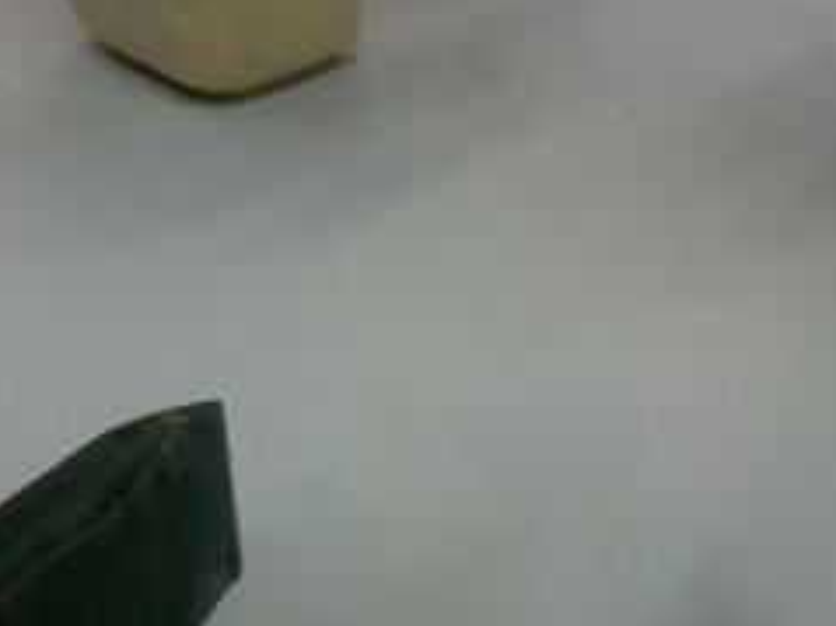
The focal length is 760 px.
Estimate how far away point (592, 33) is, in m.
0.350
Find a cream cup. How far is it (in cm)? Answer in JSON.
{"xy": [225, 29], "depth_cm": 24.0}
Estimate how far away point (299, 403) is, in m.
0.178
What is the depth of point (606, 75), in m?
0.322
